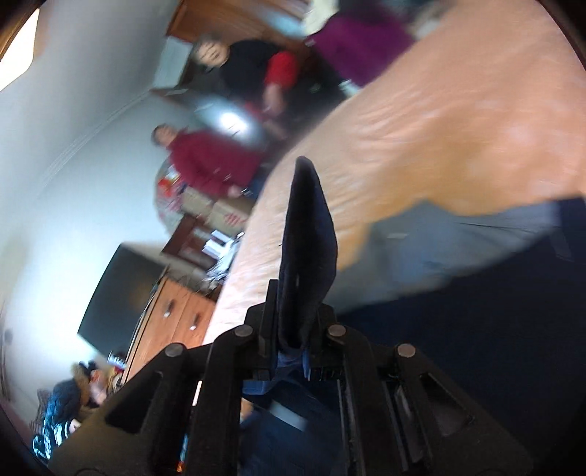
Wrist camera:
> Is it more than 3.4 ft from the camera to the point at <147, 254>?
yep
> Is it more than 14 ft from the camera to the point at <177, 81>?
nope
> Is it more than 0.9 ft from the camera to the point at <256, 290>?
yep
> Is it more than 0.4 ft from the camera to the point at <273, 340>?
nope
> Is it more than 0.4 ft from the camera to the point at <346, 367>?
nope
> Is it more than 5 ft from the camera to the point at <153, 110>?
yep
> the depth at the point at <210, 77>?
approximately 9.2 ft
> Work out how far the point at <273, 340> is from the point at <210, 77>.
approximately 12.9 ft
